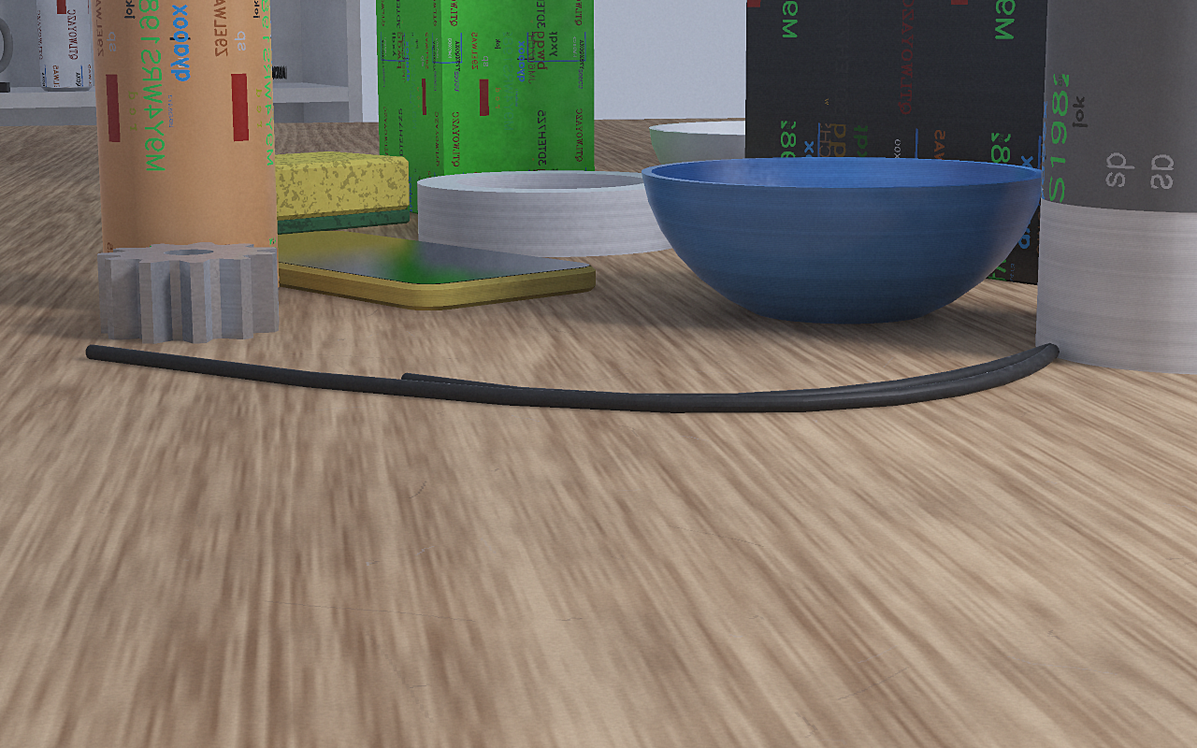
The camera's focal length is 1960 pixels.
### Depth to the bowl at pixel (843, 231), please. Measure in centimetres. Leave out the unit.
53.2

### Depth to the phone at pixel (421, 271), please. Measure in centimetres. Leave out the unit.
62.4

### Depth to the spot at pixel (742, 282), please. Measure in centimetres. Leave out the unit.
55.9

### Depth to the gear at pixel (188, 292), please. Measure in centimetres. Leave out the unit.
53.5

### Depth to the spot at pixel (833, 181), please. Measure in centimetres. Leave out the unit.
64.1

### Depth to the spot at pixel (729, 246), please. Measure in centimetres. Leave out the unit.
55.0

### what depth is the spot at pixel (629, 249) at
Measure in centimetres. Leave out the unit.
73.8

